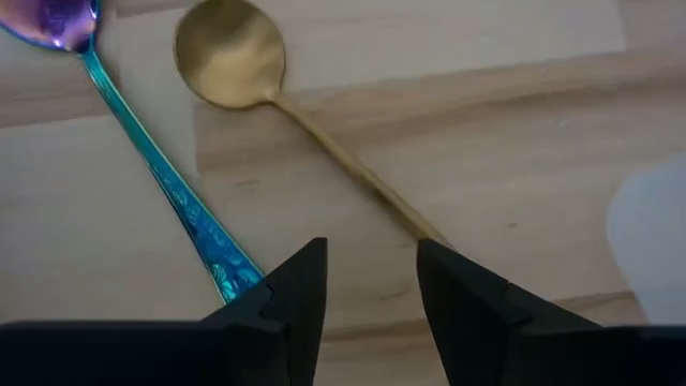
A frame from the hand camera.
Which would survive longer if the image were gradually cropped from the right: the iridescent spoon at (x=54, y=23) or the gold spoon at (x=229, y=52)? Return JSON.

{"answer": "the iridescent spoon"}

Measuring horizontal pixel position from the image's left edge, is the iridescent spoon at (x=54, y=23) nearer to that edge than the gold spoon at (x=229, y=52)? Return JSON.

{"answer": "yes"}

